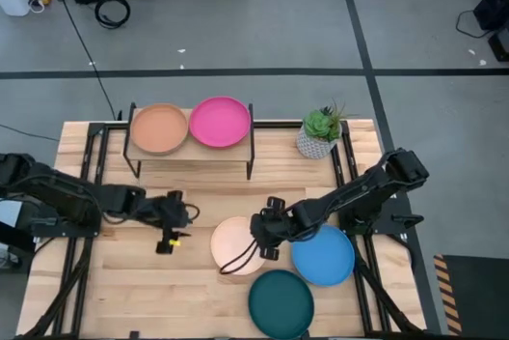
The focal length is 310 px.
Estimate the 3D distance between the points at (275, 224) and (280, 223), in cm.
1.4
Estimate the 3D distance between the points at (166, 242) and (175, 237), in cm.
3.8
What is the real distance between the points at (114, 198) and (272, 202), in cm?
44.5
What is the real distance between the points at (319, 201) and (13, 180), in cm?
70.2
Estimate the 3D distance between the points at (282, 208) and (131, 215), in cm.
43.7
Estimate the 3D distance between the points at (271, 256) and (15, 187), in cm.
66.0
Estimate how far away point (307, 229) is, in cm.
73.8
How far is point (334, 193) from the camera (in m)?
0.71
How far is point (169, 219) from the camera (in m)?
0.80
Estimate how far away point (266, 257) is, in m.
0.86
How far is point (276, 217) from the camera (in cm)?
85.1
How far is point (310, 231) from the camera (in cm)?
72.8
